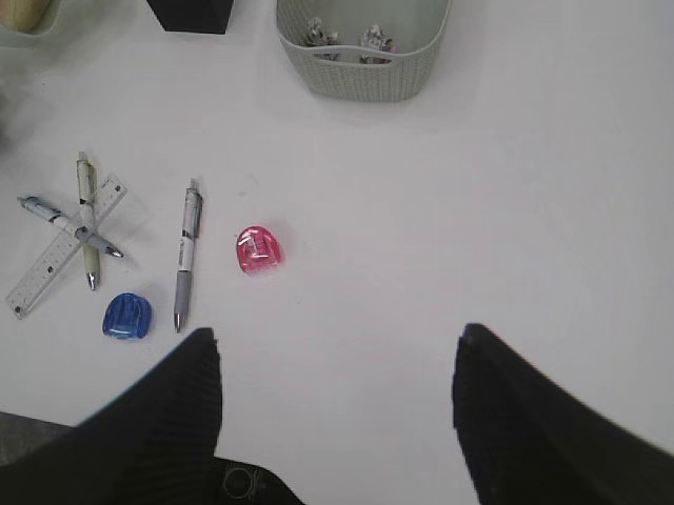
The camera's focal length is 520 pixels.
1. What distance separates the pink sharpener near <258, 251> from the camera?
It's 18.4 inches away.
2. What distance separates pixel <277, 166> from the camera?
It's 20.2 inches away.
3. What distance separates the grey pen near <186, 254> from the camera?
It's 19.0 inches away.
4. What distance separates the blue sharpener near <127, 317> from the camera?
It's 18.2 inches away.
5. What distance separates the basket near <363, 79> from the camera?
It's 18.6 inches away.
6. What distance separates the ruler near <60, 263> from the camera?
It's 19.1 inches away.
